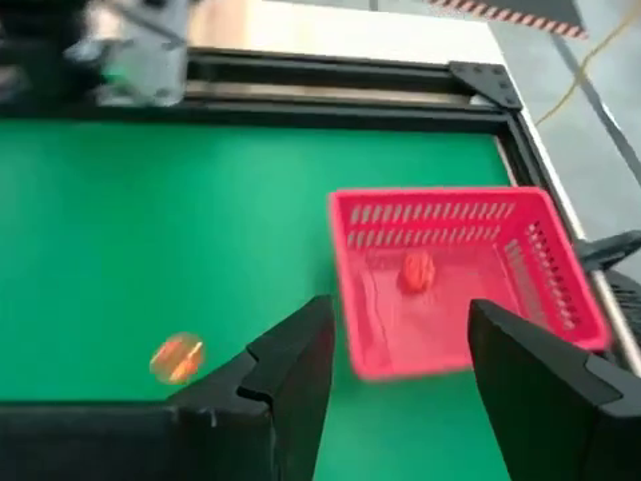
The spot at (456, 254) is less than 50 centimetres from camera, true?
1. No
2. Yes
2. Yes
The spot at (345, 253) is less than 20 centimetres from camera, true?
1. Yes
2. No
2. No
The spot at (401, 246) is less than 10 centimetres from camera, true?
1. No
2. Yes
1. No
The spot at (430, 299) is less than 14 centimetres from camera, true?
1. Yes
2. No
2. No
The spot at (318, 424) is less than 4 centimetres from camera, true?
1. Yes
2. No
2. No
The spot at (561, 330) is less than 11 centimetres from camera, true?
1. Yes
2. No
2. No
